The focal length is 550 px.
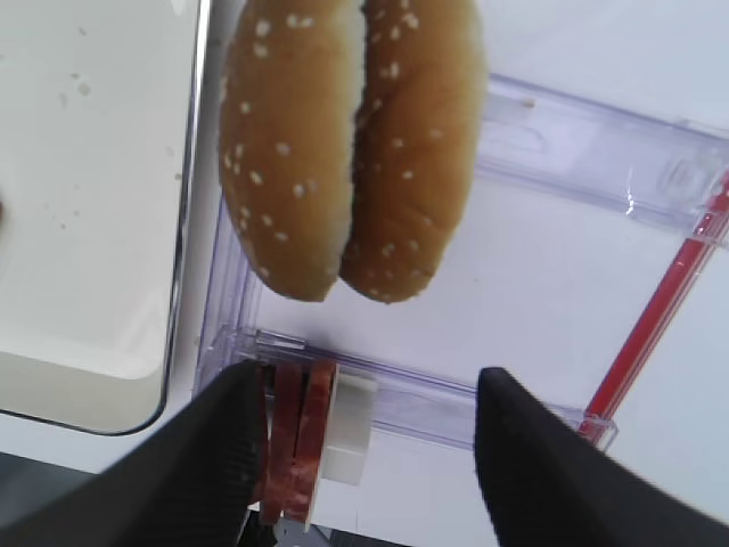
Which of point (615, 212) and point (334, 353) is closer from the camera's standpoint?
point (615, 212)

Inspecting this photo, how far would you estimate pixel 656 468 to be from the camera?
10.26 inches

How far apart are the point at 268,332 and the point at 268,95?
0.489 feet

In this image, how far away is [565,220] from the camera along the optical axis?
0.206 meters

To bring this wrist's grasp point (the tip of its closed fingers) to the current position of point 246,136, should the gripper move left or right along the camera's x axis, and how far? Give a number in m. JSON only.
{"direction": "left", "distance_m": 0.024}

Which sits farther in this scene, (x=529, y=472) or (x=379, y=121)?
(x=379, y=121)

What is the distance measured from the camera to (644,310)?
0.222m

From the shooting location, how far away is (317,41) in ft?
0.329

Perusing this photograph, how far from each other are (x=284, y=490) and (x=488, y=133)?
14.2 cm

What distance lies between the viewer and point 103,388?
9.80 inches

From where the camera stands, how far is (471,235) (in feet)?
0.693

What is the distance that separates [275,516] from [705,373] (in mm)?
183

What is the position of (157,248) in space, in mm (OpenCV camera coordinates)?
(-83, -3, 221)

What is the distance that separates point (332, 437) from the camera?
0.207 m

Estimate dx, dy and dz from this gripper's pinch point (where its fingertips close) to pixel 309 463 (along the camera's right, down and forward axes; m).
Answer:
(-0.020, 0.037, 0.070)

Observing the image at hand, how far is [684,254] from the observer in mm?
209

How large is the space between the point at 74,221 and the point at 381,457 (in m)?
0.171

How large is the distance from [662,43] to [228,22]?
13.7 cm

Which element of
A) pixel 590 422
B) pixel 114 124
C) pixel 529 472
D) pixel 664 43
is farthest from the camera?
pixel 590 422

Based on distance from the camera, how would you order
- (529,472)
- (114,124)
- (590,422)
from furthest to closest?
(590,422)
(114,124)
(529,472)

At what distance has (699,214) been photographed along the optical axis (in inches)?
7.93

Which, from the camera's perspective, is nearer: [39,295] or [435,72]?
[435,72]

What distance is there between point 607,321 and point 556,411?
4.9 cm

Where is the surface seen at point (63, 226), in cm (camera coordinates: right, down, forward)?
(-11.9, -1.2, 21.9)

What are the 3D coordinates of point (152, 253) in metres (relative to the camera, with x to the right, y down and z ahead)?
(-0.086, -0.001, 0.222)

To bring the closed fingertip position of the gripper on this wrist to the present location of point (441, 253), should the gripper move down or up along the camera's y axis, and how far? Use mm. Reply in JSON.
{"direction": "up", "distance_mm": 34}

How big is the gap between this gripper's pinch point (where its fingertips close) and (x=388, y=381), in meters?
0.129
